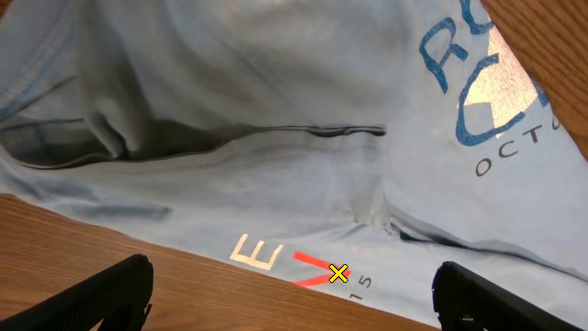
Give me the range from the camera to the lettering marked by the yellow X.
9.9 inches
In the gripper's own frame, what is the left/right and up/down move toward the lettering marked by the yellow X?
right 1.5 inches and down 4.7 inches
